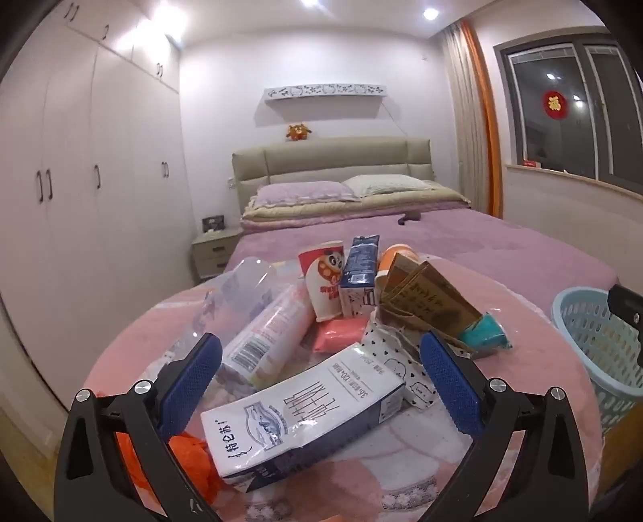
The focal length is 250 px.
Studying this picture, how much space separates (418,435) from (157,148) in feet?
6.696

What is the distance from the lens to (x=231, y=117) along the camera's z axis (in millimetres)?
1872

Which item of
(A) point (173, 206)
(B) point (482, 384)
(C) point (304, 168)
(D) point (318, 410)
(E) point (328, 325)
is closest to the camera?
(B) point (482, 384)

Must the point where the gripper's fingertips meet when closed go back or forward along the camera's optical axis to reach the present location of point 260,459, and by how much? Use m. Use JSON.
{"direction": "back", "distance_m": 0.023}

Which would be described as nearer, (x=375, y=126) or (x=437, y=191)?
(x=437, y=191)

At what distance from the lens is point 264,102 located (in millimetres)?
1870

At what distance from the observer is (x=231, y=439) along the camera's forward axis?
12.0cm

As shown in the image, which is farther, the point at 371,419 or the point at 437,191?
the point at 437,191

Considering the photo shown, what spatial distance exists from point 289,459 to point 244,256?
1.071 meters

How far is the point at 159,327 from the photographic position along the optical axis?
28.0 centimetres

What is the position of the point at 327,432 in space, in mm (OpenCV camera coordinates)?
(4, 100, 125)

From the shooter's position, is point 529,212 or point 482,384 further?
point 529,212

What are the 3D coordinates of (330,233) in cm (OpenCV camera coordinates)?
(4.8, -17.7, 130.7)

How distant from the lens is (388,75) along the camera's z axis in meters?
1.904

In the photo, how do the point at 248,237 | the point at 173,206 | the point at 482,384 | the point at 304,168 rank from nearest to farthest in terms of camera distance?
the point at 482,384 < the point at 248,237 < the point at 173,206 < the point at 304,168

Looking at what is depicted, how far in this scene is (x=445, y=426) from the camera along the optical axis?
0.135 m

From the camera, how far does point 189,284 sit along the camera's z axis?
6.090ft

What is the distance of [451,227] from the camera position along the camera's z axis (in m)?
1.224

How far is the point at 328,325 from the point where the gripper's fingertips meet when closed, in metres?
0.111

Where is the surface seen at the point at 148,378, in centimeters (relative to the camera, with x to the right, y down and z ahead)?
(-18.4, 11.9, 19.6)

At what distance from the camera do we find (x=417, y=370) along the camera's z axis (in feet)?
0.550

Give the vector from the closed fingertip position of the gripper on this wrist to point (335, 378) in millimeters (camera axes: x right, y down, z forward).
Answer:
(10, 45, 33)

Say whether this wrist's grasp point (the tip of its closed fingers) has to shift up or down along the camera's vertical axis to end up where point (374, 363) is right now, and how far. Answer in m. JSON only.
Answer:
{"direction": "down", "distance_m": 0.036}

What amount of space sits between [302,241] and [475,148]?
2.054 meters

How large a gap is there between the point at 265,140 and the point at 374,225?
4.540 feet

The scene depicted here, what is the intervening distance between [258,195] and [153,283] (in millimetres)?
937

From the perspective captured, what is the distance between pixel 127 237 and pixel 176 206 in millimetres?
780
